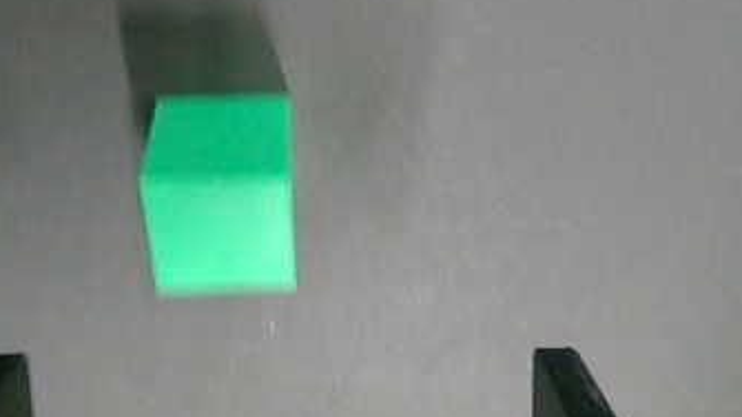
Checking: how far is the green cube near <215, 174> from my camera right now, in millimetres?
About 198 millimetres
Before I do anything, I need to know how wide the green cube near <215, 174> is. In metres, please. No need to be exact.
About 0.04 metres
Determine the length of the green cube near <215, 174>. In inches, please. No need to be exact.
About 2 inches
